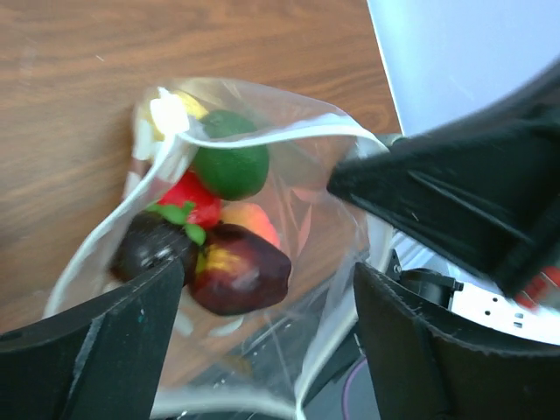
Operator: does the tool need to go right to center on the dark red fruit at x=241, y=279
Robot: No.
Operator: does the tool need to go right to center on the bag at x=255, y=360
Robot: No.
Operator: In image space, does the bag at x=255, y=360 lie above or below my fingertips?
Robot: Below.
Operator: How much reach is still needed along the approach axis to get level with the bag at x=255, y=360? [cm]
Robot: 6.0cm.
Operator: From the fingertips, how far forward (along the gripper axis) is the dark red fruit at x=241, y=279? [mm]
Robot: 50mm.
